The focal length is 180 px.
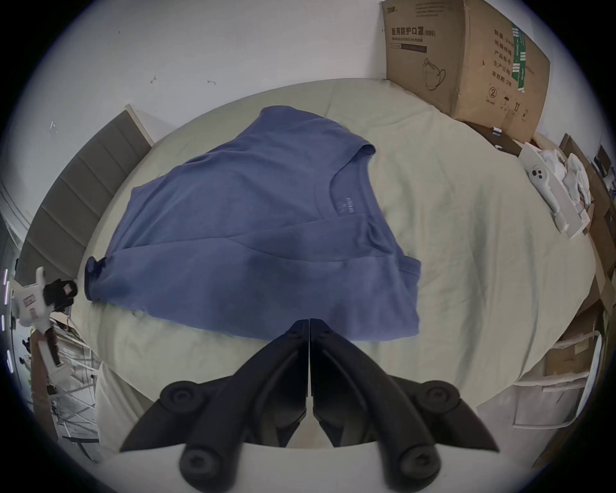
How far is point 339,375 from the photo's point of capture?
0.202 ft

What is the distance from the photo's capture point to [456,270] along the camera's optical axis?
0.151 meters

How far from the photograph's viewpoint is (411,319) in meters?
0.133

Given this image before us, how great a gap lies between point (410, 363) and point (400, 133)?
377mm

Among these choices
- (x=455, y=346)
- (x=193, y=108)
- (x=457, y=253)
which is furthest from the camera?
(x=193, y=108)

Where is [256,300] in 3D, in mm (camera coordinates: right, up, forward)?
(-48, -50, 161)

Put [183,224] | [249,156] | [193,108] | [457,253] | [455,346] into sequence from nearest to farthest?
[455,346]
[457,253]
[183,224]
[249,156]
[193,108]

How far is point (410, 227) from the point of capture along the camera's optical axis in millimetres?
186

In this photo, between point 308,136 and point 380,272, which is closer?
point 380,272

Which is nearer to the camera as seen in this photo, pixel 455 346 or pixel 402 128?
pixel 455 346

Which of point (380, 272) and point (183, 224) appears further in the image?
point (183, 224)

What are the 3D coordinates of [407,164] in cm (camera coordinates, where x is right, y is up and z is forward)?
(15.5, 12.8, 23.9)

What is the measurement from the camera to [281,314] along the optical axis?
149mm

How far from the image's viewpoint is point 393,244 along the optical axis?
0.171 meters

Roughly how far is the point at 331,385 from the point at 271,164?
290 millimetres

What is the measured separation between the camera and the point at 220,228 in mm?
233

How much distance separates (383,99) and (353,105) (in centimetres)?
13.6

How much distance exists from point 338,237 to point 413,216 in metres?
0.099

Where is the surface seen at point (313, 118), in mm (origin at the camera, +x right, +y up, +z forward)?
(12, 261, 312)

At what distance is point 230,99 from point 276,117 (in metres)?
0.763

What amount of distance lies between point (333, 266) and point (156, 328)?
24.4 cm

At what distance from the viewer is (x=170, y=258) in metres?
0.207

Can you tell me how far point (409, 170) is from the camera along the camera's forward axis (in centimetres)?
23.1
